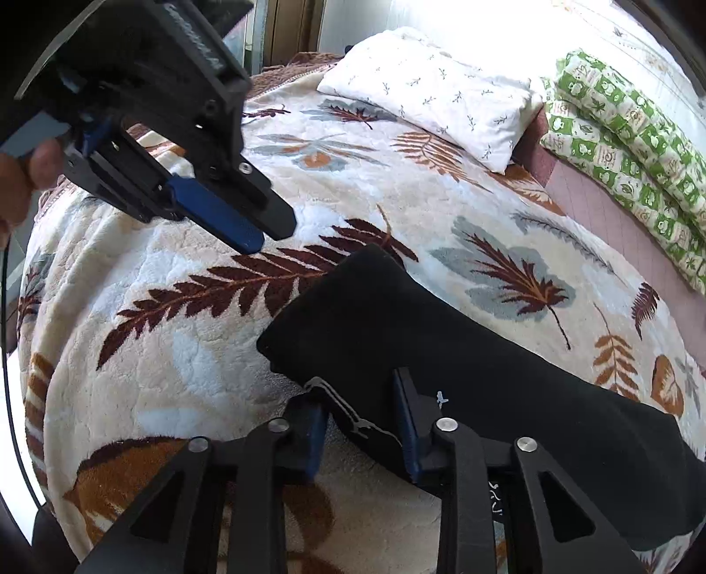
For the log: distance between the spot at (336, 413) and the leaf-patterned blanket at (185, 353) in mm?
80
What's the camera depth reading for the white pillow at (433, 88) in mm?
325
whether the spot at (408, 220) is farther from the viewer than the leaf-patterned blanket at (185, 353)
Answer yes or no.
yes
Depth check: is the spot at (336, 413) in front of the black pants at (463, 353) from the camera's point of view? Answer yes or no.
yes
